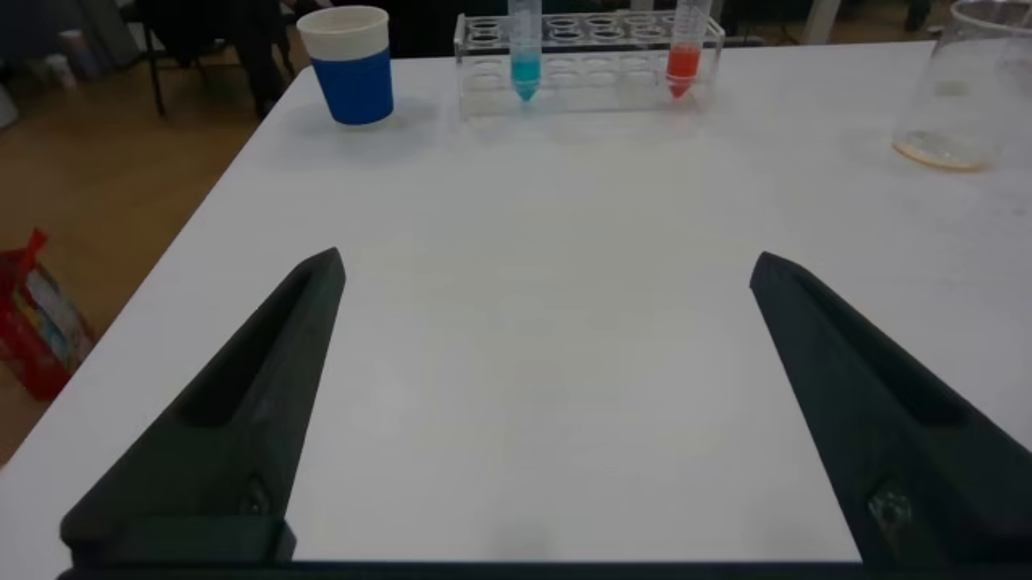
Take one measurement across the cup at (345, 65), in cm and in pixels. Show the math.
Real span ≈ 6.6 cm
Opposite edges: (312, 68), (390, 63)
Span in pixels = sqrt((390 - 312)^2 + (68 - 63)^2) = 78 px
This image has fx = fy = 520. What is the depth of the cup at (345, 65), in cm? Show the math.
Depth = focal length * real span / span in pixels = 520 * 6.6 / 78 = 44.0 cm
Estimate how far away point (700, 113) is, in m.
0.49
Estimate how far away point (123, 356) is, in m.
0.29
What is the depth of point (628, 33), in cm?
49.9
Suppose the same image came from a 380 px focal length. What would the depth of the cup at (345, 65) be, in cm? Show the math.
Depth = focal length * real span / span in pixels = 380 * 6.6 / 78 = 32.2 cm
